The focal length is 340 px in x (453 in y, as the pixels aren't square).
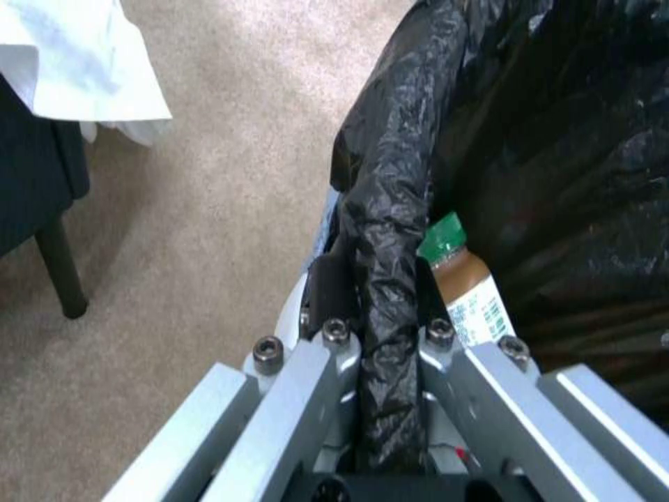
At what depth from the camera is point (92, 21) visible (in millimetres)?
229

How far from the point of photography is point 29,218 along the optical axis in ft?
0.891

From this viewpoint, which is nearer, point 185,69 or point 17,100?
point 17,100

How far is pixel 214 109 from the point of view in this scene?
643mm

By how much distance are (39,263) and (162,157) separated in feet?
0.674

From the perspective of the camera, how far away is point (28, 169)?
0.250m

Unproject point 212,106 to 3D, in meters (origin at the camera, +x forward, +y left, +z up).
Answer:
(0.646, 0.230, 0.204)

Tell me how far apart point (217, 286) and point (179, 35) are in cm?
41.7

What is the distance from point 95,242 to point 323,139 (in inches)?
17.36

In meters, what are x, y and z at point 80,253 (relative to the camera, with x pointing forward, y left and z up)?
(0.464, 0.348, -0.004)

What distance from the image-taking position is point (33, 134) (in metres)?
0.237

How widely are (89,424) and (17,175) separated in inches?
10.11

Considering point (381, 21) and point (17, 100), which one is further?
point (381, 21)

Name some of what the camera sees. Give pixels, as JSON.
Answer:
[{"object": "green-capped bottle", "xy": [464, 279]}, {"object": "black bag", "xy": [390, 175]}]

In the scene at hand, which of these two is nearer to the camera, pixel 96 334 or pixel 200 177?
pixel 96 334

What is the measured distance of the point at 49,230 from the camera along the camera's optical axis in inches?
13.02

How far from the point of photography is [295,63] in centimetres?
79.5

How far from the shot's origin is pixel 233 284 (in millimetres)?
533
